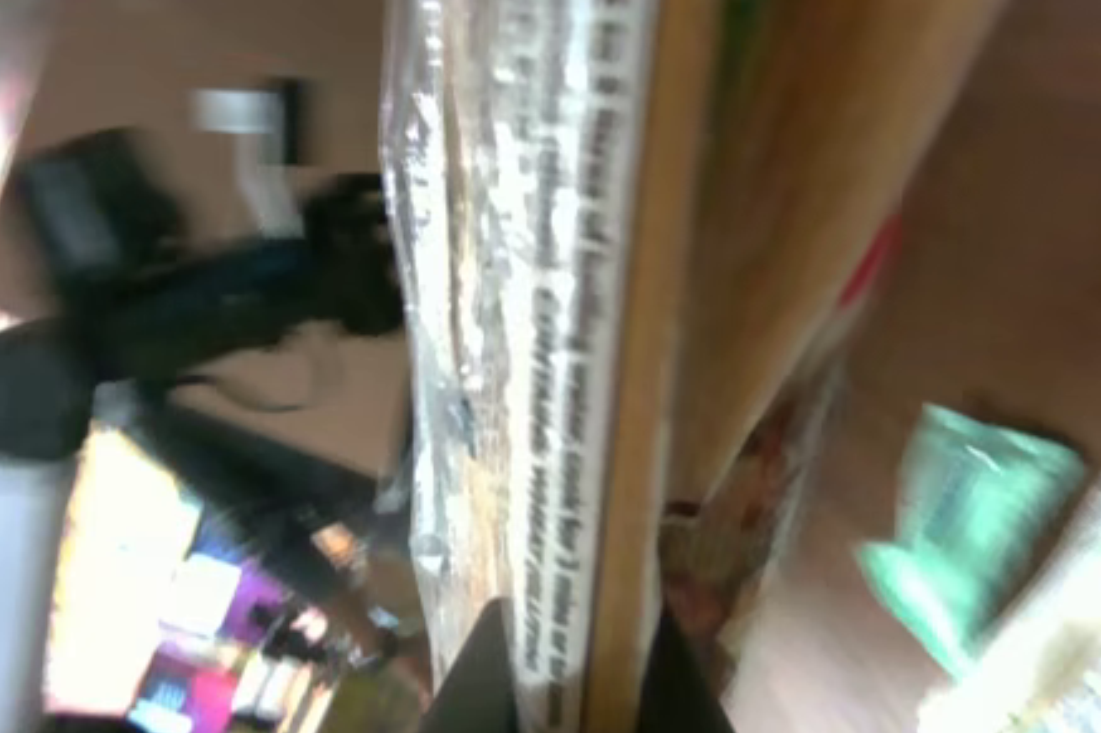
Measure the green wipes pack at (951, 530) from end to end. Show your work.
Actual size ≈ 12.3 cm
Endpoints: (899, 619), (1011, 431)
Size in the image = √((1011 − 899)² + (619 − 431)²) = 219 px
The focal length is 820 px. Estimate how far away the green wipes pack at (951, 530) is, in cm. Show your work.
Distance from the camera = focal length × actual size / size in the image = 820 × 12.3 / 219 = 46.1 cm
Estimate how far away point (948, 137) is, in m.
0.659
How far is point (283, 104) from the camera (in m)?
0.405
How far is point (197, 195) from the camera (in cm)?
113.6
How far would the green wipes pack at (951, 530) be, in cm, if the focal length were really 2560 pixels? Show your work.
Distance from the camera = focal length × actual size / size in the image = 2560 × 12.3 / 219 = 143.8 cm
